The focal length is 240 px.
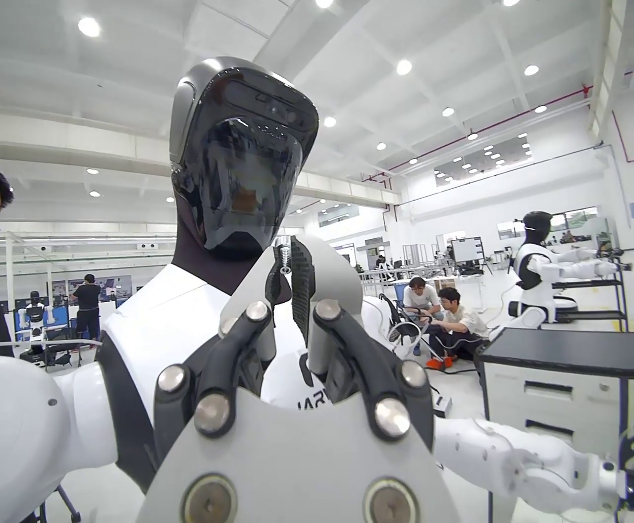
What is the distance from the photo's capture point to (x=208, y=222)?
28.4cm

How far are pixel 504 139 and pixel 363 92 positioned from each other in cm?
405.4

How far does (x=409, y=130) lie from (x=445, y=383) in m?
5.13

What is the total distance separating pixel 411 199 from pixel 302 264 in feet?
26.51

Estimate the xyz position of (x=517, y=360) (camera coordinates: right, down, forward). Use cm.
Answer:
(63.7, 32.7, 66.1)

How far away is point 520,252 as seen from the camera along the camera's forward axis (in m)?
1.57

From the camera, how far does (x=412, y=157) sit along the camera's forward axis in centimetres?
649.5

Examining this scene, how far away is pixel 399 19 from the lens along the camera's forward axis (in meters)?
2.91

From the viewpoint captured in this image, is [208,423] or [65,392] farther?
[65,392]

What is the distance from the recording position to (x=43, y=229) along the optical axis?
4.88 metres

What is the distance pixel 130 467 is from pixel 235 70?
0.37 m

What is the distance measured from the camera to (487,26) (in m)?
3.00

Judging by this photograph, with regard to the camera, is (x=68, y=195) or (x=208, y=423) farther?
(x=68, y=195)

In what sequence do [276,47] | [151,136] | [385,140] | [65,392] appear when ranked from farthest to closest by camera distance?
[385,140]
[151,136]
[276,47]
[65,392]

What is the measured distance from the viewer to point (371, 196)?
695.7cm

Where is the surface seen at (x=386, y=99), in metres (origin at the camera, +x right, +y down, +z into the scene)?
(1.489, -2.806, 4.269)

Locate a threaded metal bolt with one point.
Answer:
(284, 257)

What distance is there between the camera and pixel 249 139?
0.25 meters
